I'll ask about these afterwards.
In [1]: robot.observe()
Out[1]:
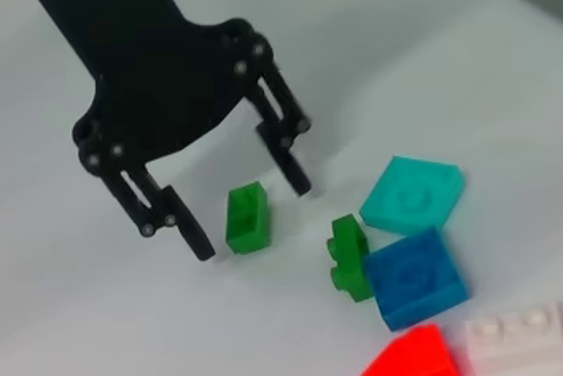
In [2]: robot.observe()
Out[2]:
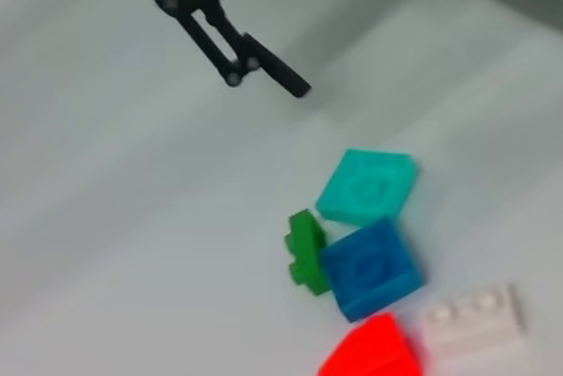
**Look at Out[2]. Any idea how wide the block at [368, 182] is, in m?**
Roughly 0.035 meters

